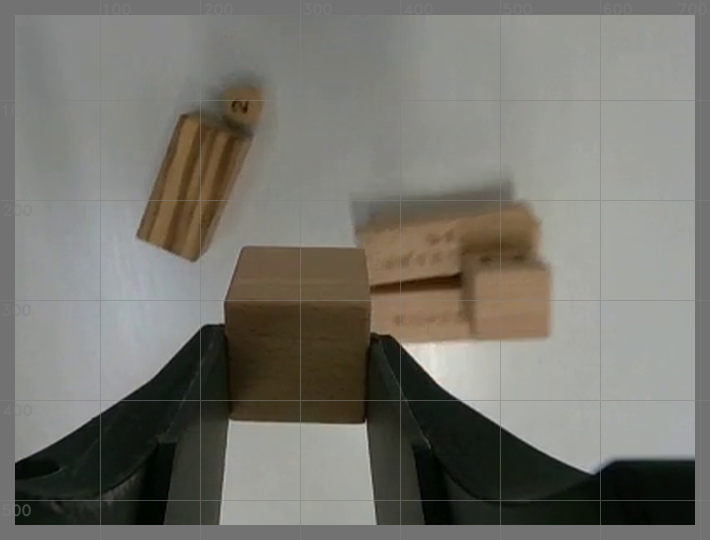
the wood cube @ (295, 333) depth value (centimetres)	13.4
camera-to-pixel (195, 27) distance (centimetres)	29.1
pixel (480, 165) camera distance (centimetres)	30.8
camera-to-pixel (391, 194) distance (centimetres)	31.2
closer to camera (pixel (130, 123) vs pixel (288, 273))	pixel (288, 273)
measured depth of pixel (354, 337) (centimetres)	13.5
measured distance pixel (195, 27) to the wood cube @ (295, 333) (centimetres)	20.7
